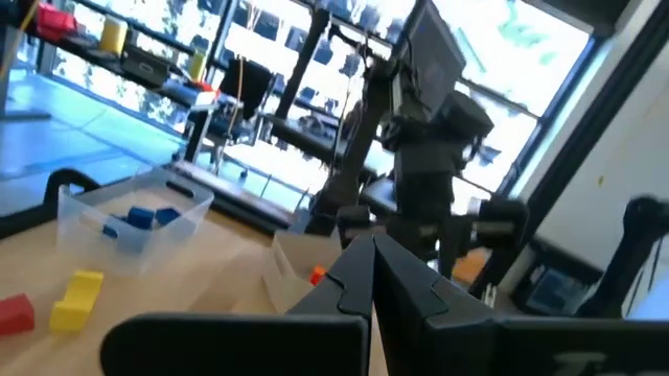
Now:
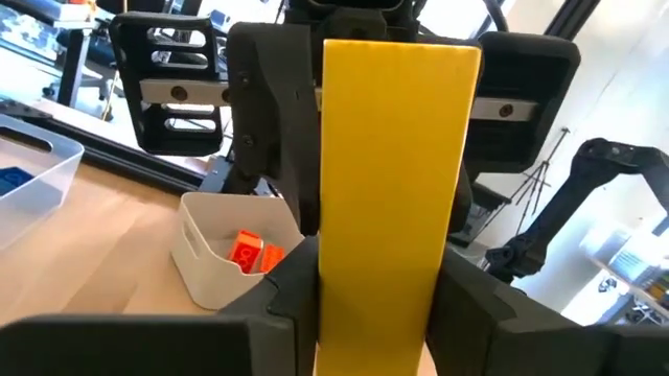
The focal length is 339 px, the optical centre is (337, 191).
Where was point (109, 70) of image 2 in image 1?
[221, 139]
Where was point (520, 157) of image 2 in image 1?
moved
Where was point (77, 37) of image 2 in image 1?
[204, 115]
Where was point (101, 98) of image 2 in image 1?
[212, 162]
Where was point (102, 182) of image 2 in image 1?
[218, 222]
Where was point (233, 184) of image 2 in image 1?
[314, 228]
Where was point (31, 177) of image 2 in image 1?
[179, 214]
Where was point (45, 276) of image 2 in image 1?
[183, 280]
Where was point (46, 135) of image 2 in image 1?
[191, 185]
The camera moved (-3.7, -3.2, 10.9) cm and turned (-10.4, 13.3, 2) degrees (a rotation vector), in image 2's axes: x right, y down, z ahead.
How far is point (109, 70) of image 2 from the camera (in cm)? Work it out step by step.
Same point in image 1: (221, 139)
Lens distortion: small
Without the rotation = (221, 139) rotated by (10.4, -13.3, -2) degrees = (111, 69)
Disparity in x = 111 - 109 = 2 px, too small to triangulate
Depth by eye ≈ 236.6 cm
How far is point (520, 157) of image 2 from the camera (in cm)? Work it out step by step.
Same point in image 1: it moved, so can't triangulate
Depth by eye ≈ 17.4 cm
